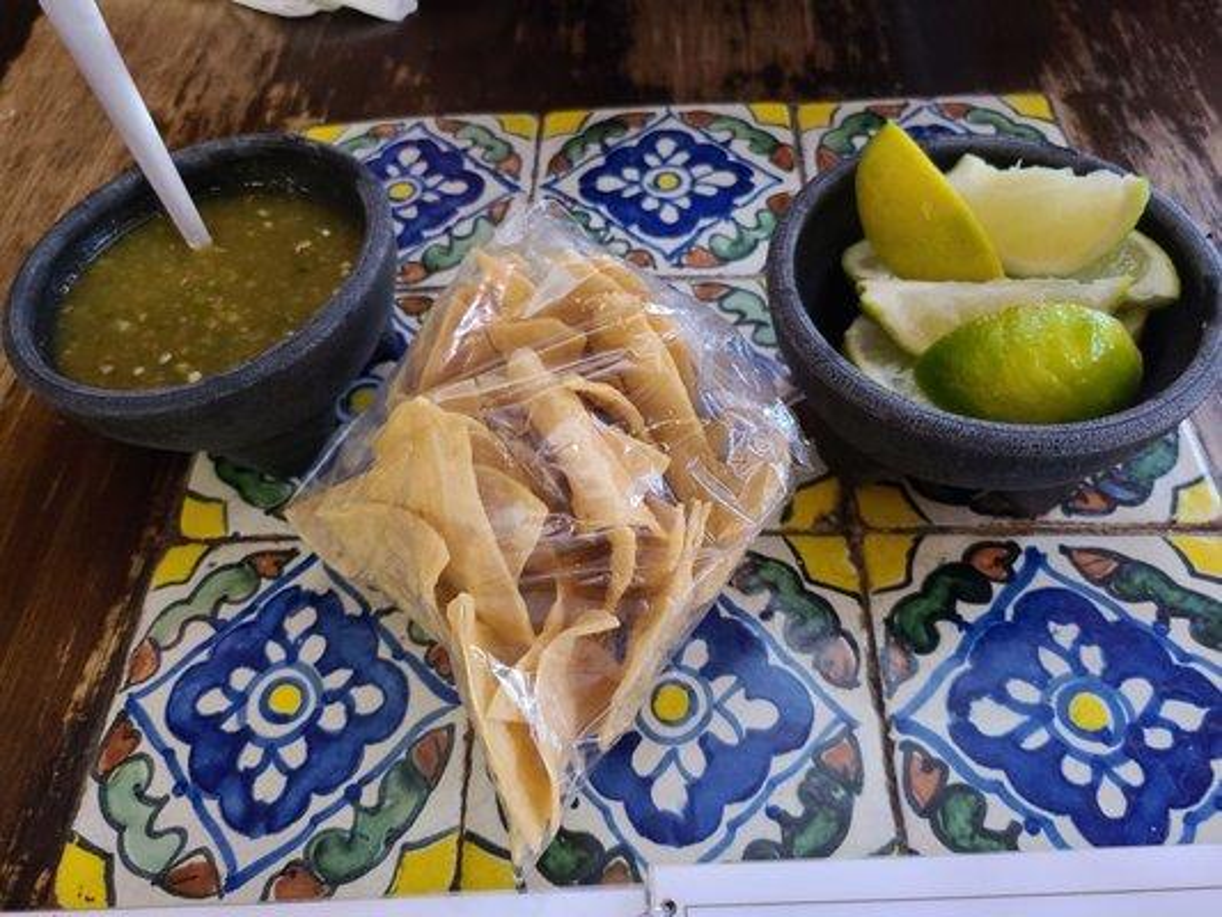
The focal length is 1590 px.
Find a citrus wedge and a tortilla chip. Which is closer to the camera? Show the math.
Citrus wedge: at (970, 301), depth: about 42.2 cm
Tortilla chip: at (503, 737), depth: about 37.6 cm
Depths: 37.6 < 42.2
Answer: tortilla chip
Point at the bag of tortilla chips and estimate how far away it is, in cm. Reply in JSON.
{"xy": [555, 496], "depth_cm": 40.3}
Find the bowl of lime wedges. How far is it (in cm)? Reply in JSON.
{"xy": [993, 312], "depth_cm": 41.8}
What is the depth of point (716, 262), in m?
0.531
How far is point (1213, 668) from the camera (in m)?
0.417
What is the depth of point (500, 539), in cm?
39.2
